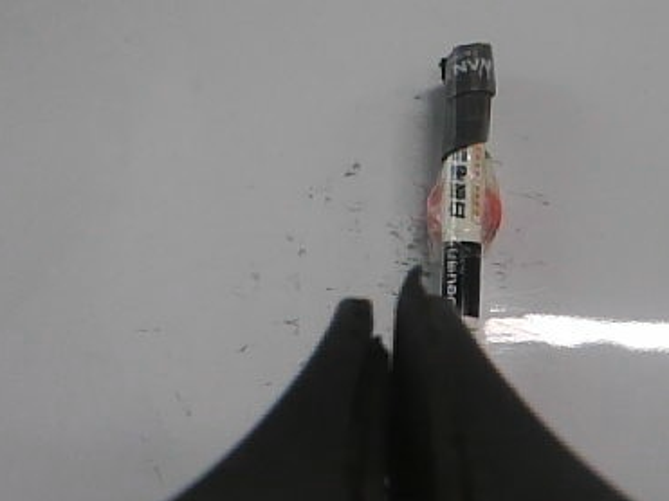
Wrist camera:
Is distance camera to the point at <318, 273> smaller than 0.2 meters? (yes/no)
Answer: No.
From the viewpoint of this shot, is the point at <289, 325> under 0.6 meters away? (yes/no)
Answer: Yes.
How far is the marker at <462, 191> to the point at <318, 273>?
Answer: 0.069 meters.
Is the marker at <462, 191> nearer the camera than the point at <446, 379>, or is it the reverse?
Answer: The point at <446, 379>.
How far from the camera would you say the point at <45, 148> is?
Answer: 0.382 meters.
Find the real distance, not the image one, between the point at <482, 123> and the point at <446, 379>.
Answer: 0.260 meters.
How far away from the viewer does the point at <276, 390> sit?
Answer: 0.355 meters.
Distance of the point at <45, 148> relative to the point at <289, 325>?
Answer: 0.128 meters.
